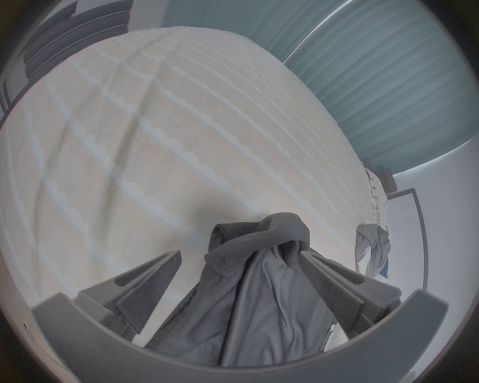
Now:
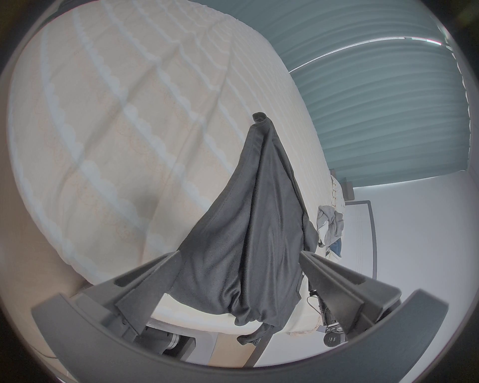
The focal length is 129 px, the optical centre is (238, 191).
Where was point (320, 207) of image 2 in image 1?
[359, 230]
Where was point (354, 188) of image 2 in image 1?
[394, 176]
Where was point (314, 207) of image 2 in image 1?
[350, 235]
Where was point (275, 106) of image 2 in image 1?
[259, 116]
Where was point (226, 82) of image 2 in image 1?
[139, 129]
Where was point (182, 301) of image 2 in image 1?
out of view
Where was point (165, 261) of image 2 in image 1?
on the gripper
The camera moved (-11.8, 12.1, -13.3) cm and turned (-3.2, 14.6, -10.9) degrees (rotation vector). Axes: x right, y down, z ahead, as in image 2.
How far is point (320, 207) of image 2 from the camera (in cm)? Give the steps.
Match in image 1: (359, 230)
Lens distortion: too large to triangulate
Estimated depth ≈ 64.1 cm
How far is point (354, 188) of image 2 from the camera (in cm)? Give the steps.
Match in image 1: (394, 176)
Lens distortion: too large to triangulate
Estimated depth ≈ 148.5 cm
